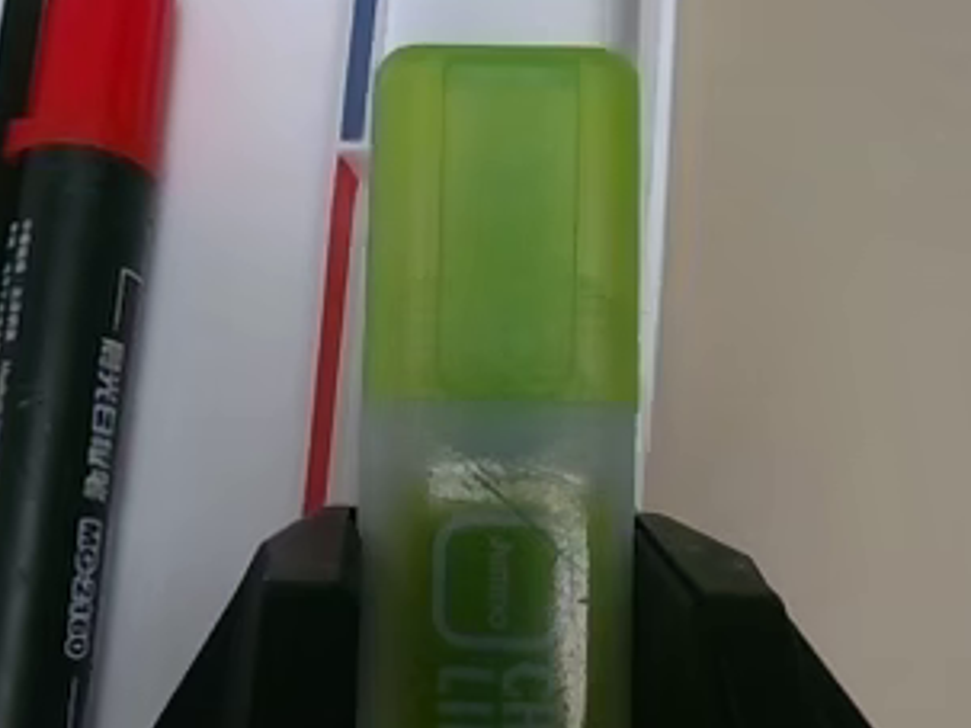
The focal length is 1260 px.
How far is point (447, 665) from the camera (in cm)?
10.2
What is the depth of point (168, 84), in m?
0.17
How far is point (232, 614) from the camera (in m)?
0.10
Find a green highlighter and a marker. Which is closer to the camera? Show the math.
Green highlighter: at (498, 431), depth ≈ 10.5 cm
Marker: at (91, 136), depth ≈ 15.9 cm
Comparison: 10.5 < 15.9
Closer: green highlighter
